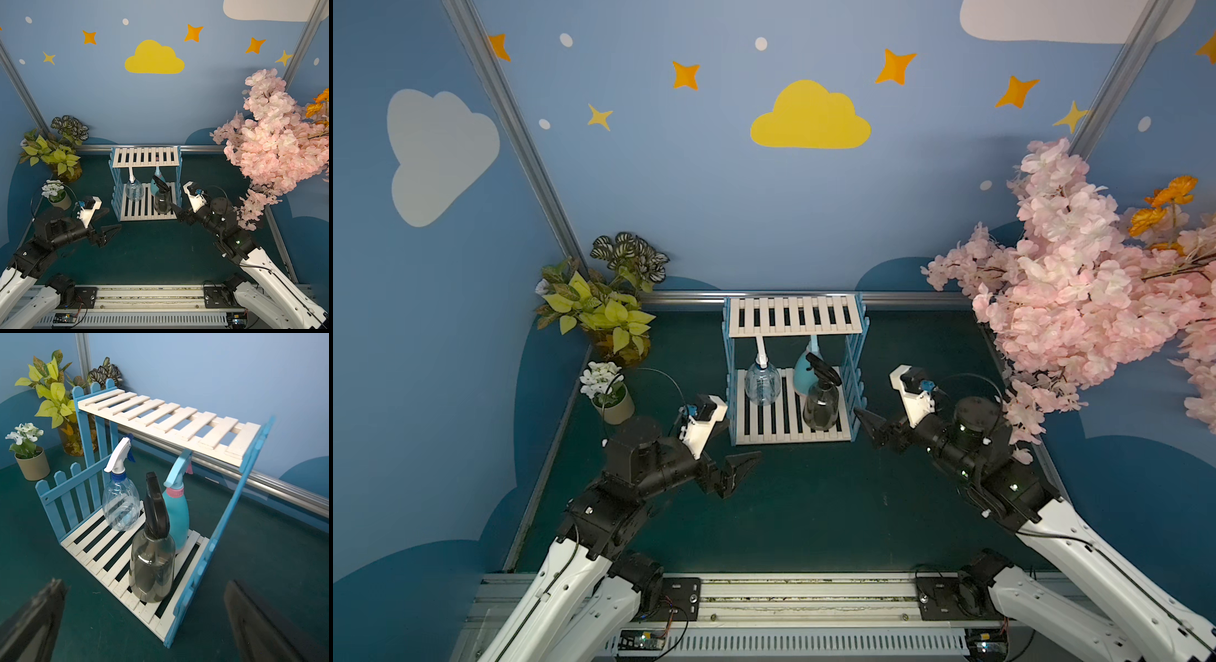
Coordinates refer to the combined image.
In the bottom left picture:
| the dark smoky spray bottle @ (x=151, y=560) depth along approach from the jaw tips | 14.7 centimetres |
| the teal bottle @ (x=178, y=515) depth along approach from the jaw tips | 23.6 centimetres |
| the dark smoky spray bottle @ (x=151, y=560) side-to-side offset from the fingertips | right by 1.5 centimetres |
